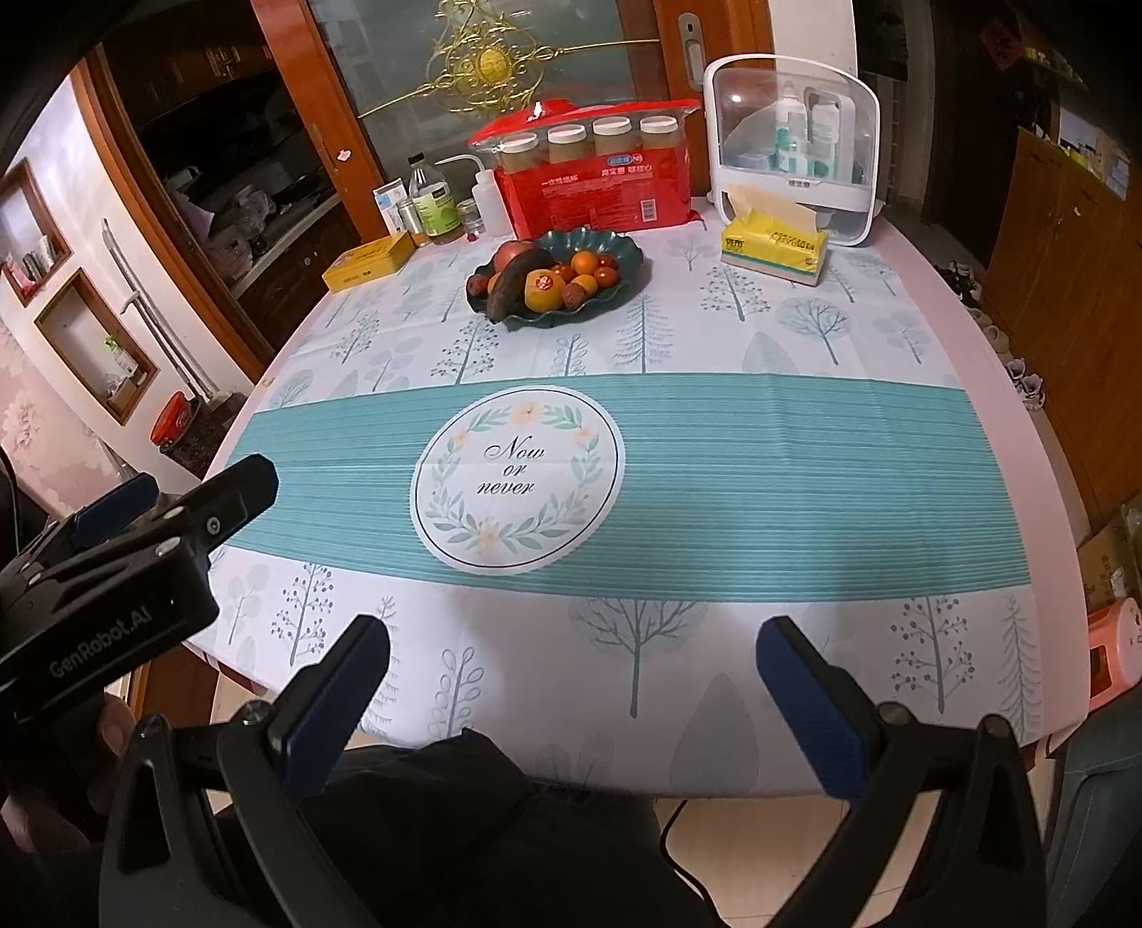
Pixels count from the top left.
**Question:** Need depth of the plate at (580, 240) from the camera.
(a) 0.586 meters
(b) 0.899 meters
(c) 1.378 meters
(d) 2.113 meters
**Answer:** a

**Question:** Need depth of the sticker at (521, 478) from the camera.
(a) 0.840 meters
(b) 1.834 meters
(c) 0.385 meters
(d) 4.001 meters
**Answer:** c

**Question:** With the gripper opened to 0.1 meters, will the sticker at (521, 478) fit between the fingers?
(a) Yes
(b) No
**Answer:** b

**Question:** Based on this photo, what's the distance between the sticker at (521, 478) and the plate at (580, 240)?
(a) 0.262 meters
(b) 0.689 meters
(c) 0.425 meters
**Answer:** c

